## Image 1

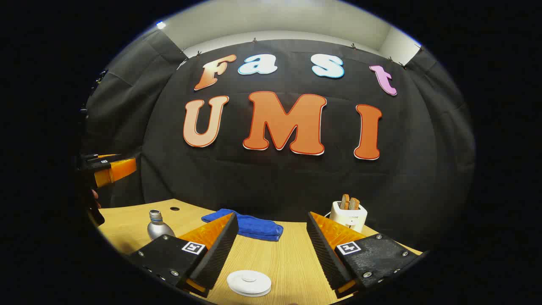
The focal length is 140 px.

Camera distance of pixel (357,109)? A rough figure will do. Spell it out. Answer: Five hundred sixteen millimetres
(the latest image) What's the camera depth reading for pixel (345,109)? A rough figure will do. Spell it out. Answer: Five hundred thirty millimetres
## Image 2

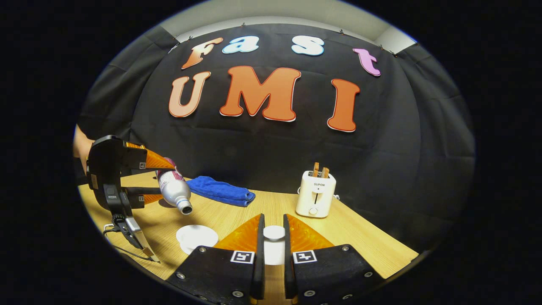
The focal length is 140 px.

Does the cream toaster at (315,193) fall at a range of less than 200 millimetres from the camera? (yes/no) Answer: No
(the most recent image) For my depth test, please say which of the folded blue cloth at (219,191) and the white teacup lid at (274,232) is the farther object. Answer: The folded blue cloth
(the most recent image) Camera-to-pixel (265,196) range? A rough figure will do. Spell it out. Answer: Six hundred twenty-seven millimetres
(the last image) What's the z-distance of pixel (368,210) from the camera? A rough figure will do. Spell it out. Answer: Five hundred seventy-four millimetres
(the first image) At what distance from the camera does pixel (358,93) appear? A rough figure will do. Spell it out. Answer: Five hundred fifteen millimetres
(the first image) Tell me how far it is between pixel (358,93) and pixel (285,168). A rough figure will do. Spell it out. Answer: Five hundred seventy-six millimetres
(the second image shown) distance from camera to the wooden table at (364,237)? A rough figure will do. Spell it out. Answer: Two hundred forty-seven millimetres
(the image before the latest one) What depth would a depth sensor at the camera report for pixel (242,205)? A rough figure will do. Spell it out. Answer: Six hundred twenty-two millimetres
